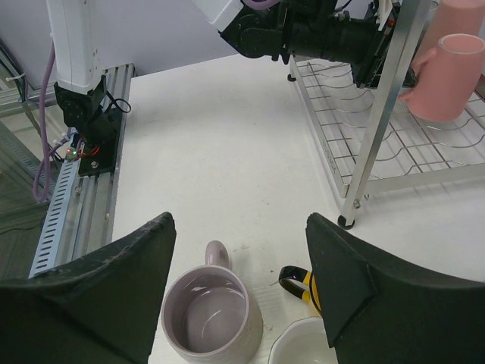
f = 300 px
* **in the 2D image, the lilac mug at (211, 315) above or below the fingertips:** Below.
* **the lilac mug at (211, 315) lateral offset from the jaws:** 4 centimeters left.
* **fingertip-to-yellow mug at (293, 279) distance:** 19 centimeters.
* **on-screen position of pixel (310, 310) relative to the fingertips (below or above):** Below.
